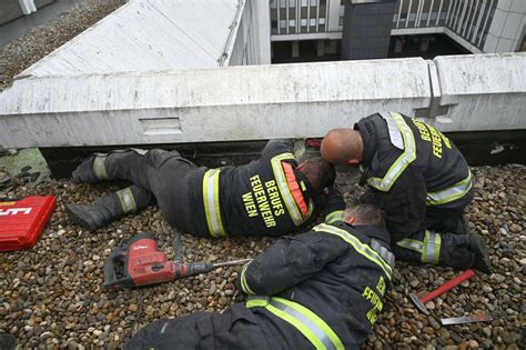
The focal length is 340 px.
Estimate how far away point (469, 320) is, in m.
2.248
